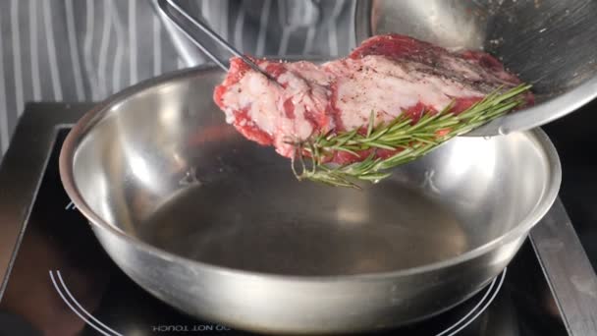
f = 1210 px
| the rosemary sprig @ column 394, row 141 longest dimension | 5.4 in. |
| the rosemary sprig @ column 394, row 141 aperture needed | 1.3 in. |
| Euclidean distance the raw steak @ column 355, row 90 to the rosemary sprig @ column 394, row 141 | 1.5 in. |
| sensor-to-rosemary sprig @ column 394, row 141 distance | 25.9 in. |
